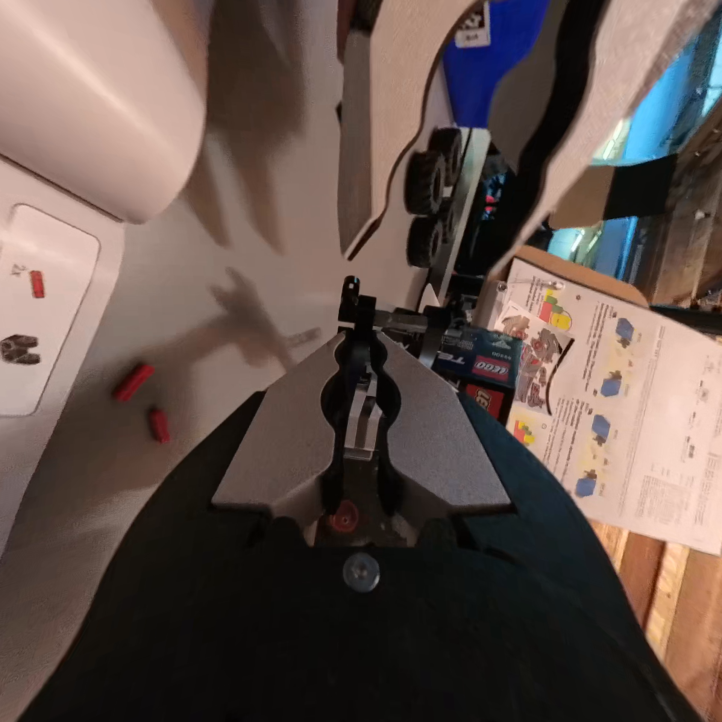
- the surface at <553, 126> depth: 10.6 cm
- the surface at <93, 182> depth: 7.8 cm
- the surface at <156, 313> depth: 11.3 cm
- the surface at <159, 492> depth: 6.5 cm
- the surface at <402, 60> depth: 7.9 cm
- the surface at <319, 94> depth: 16.1 cm
